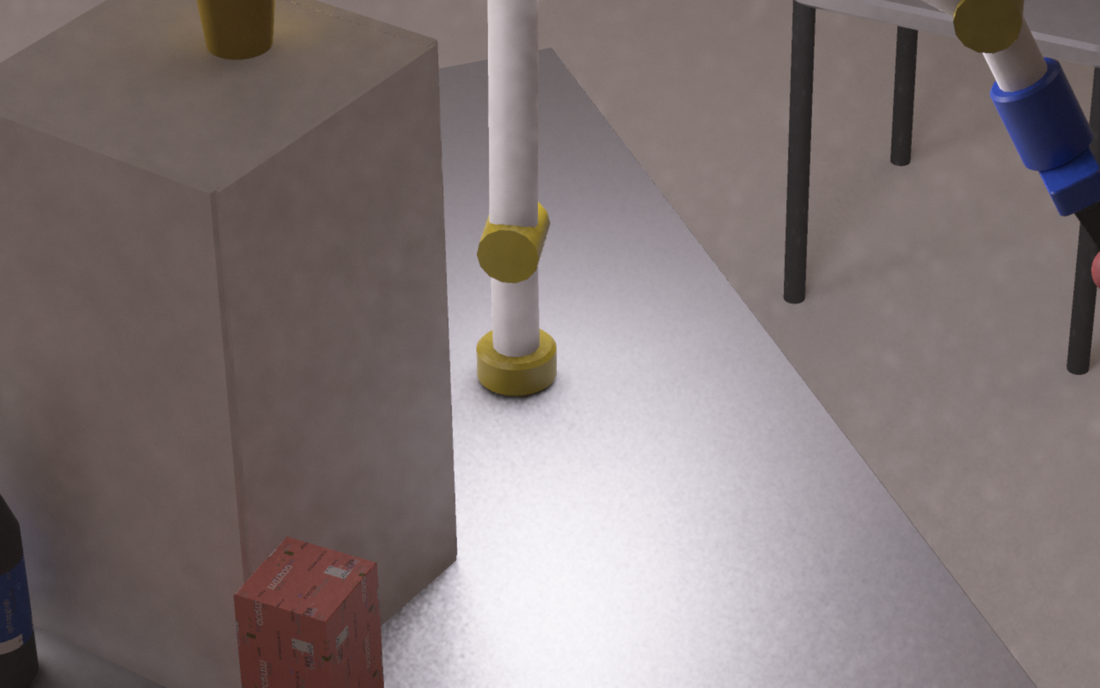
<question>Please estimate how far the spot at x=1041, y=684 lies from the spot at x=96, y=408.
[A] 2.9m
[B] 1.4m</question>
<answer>B</answer>
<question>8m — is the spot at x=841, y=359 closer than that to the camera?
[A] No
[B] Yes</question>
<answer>B</answer>
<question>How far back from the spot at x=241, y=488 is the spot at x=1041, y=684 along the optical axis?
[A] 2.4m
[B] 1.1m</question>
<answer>B</answer>
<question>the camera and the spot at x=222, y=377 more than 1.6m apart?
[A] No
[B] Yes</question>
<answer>B</answer>
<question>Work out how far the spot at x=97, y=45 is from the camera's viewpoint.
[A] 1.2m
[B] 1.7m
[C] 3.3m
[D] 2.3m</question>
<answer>D</answer>
